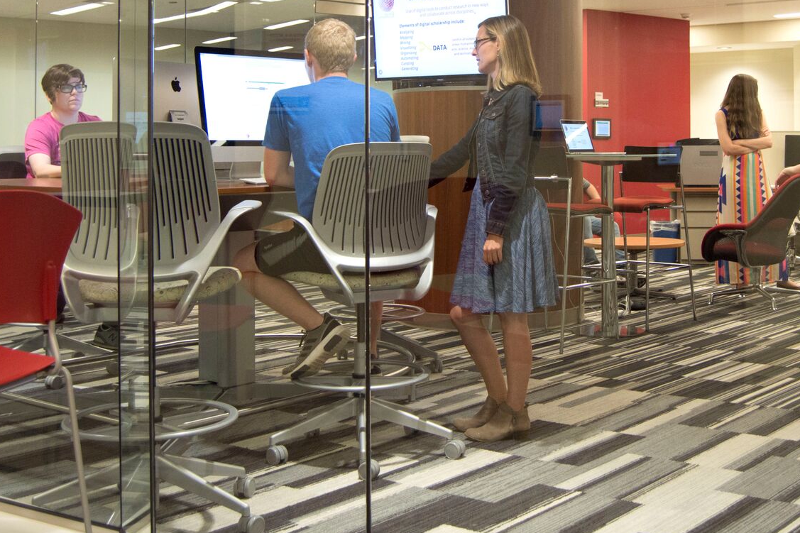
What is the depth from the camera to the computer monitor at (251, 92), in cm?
258.6
